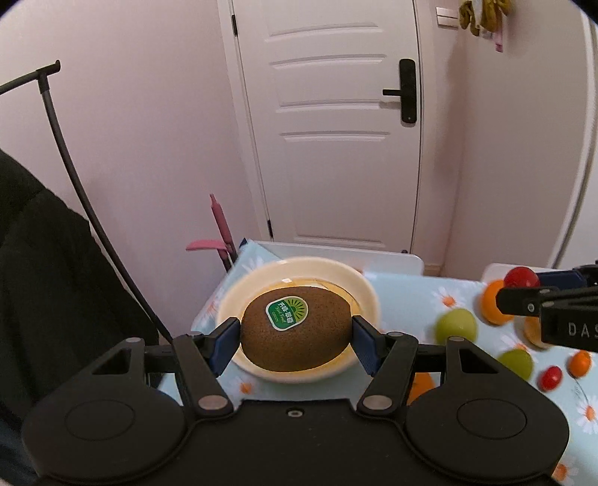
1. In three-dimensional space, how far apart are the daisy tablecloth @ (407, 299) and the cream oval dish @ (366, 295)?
Approximately 0.070 m
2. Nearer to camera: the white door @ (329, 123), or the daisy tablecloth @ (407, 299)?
The daisy tablecloth
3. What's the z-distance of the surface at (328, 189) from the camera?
Approximately 1.300 m
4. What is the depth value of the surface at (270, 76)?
Approximately 1.029 m
